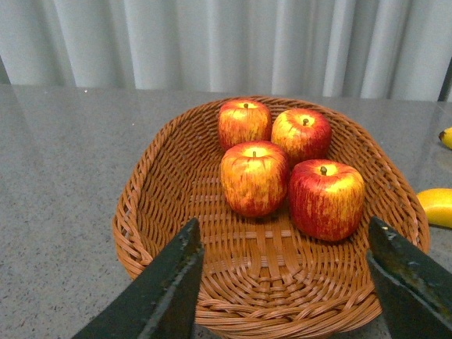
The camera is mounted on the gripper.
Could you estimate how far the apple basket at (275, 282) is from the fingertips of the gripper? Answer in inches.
6.2

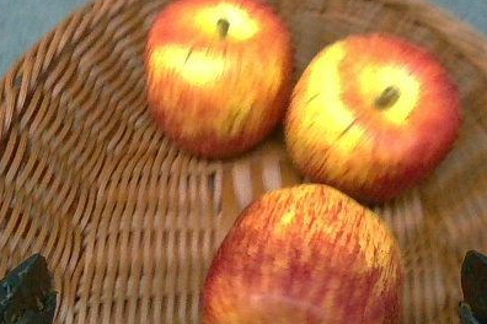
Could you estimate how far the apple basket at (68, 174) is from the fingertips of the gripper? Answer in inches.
5.7

